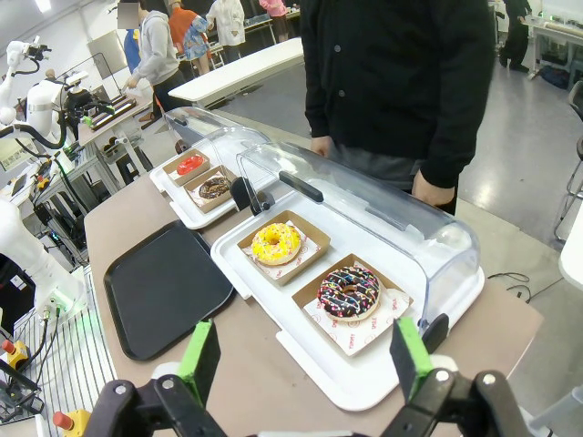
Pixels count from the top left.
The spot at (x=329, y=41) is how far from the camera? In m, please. 0.619 metres.
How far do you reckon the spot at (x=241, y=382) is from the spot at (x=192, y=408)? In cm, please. 41.4 centimetres.
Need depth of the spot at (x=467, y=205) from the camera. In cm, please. 169.1 centimetres.
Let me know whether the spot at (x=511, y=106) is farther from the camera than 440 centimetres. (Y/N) N.
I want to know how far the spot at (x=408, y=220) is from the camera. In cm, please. 36.8 centimetres.
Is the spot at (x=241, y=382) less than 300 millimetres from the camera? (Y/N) N.
